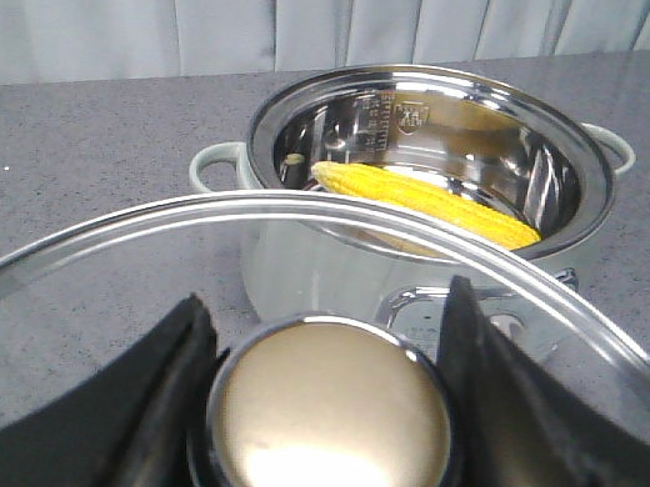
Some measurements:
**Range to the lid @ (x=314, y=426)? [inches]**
Close to 3.7 inches.

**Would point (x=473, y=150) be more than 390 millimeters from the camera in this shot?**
Yep.

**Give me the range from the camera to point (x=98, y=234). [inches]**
Estimated at 6.8 inches.

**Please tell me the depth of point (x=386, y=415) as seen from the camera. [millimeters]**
It's roughly 97 millimeters from the lens.

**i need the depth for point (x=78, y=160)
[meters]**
It's about 0.593 meters away.

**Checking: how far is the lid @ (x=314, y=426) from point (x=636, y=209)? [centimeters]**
Roughly 57.7 centimeters.

